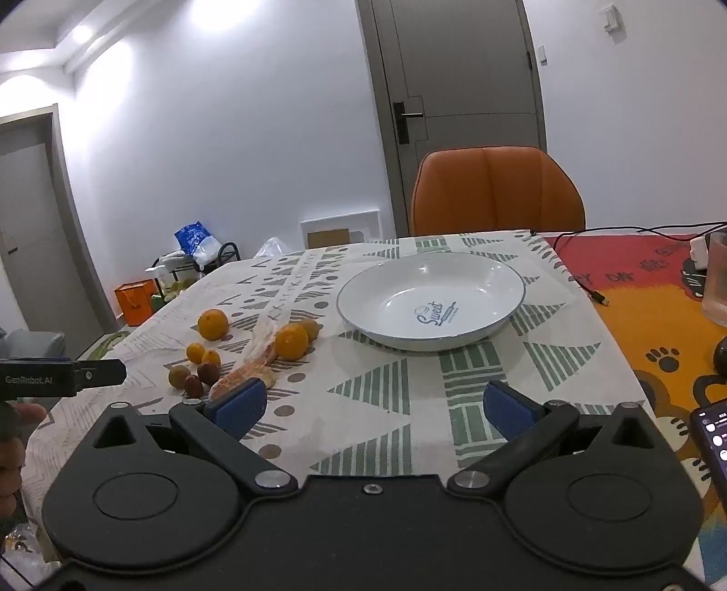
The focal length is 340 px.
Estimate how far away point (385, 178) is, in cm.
175.9
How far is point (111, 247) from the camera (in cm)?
216.0
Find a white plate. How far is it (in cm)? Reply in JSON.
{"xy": [500, 273], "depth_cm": 36.8}
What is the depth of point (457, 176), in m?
0.813
